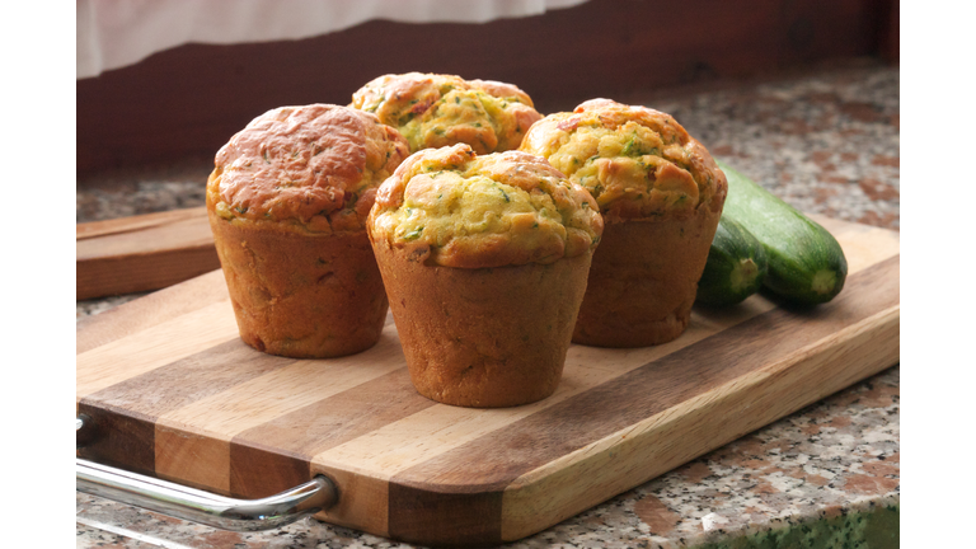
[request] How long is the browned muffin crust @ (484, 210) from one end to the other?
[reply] approx. 7.0 centimeters
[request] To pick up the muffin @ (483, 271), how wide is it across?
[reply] approx. 8.3 centimeters
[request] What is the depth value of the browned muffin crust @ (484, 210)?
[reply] approx. 48.6 centimeters
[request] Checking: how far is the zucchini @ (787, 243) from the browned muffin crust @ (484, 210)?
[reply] approx. 16.1 centimeters
